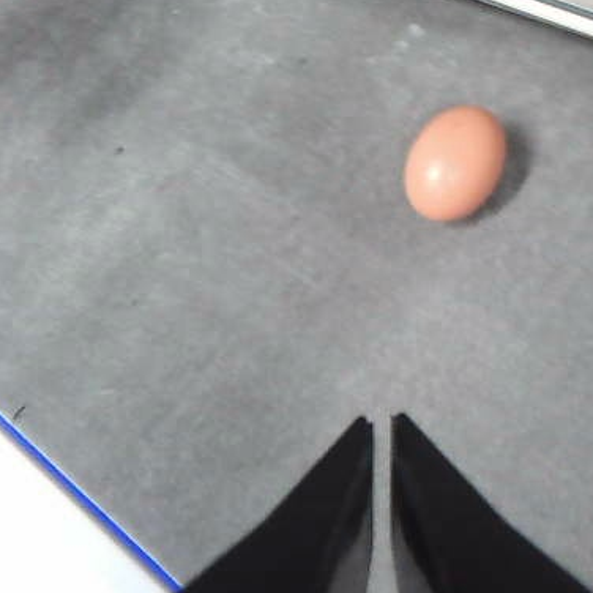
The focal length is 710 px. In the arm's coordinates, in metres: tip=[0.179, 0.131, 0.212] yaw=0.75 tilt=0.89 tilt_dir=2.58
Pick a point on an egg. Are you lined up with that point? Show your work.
Egg: at (456, 163)
Going straight down, the gripper lands at: (518, 552)
Gap right in the image ≈ -0.009 m
Gap up in the image ≈ 0.159 m
Image right, in the arm's axes = (cos(yaw), sin(yaw)) = (cos(0.75), sin(0.75)) = (0.732, 0.682)
Image up, in the arm's axes = (-sin(yaw), cos(yaw)) = (-0.682, 0.732)
Move = gap right · image right + gap up · image up = -0.009 · (0.732, 0.682) + 0.159 · (-0.682, 0.732) = (-0.115, 0.110) m
Goal = tip + move = (0.179, 0.131) + (-0.115, 0.110) = (0.064, 0.241) m
Length of the move = √((-0.115)² + 0.110²) = 0.159 m
Lined up (within 0.02 m)? 0.159 ≥ 0.02, so no
